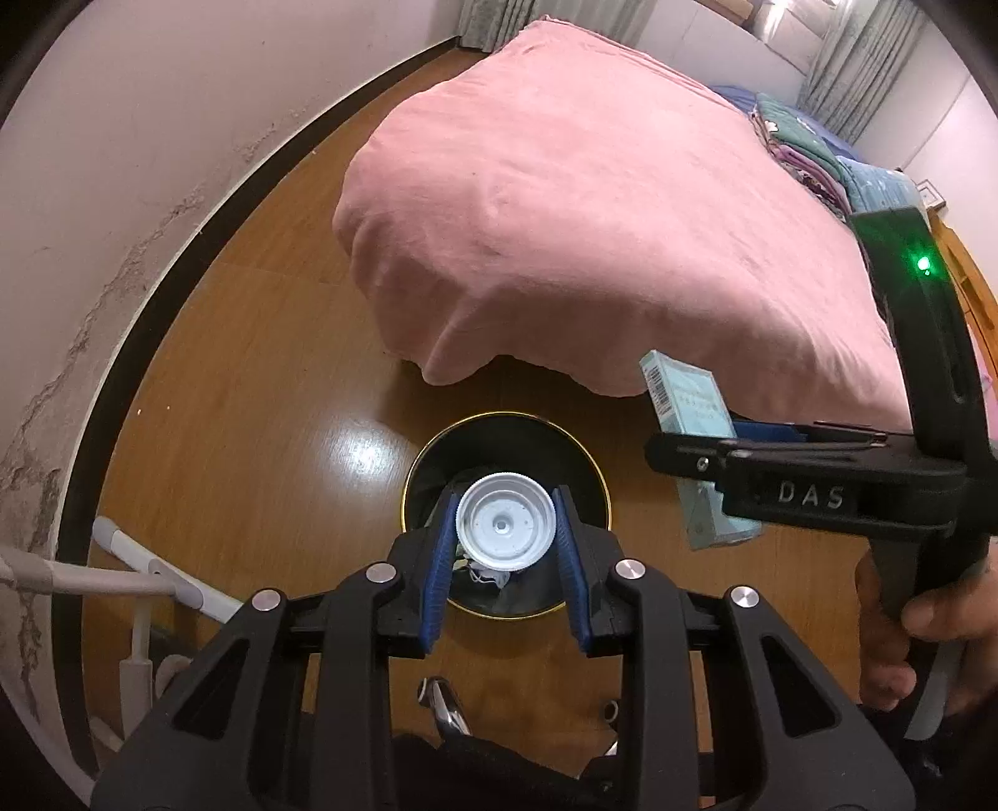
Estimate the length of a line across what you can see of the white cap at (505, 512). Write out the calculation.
Actual span ~ 3.0 cm
Edges: (505, 472), (505, 571)
Apparent span = 571 - 472 = 99 px
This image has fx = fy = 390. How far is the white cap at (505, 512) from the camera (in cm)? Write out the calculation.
Depth = focal length * actual span / apparent span = 390 * 3.0 / 99 = 11.8 cm
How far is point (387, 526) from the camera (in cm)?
56.9
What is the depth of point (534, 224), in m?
0.341
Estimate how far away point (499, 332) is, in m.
0.415
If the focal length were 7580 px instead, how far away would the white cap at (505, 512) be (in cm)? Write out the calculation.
Depth = focal length * actual span / apparent span = 7580 * 3.0 / 99 = 229.7 cm
